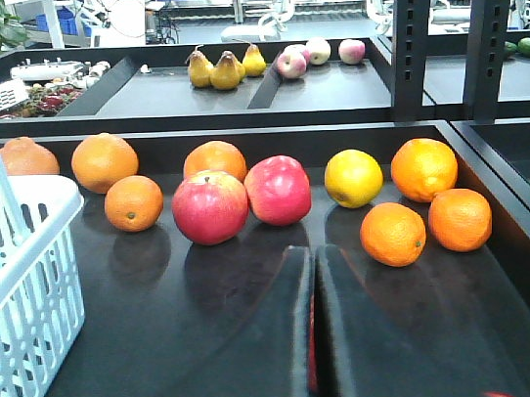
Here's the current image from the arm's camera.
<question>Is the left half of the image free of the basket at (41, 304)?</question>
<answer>no</answer>
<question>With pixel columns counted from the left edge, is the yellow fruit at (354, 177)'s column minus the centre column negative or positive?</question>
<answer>positive</answer>
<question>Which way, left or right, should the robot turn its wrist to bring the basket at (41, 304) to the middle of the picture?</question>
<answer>left</answer>
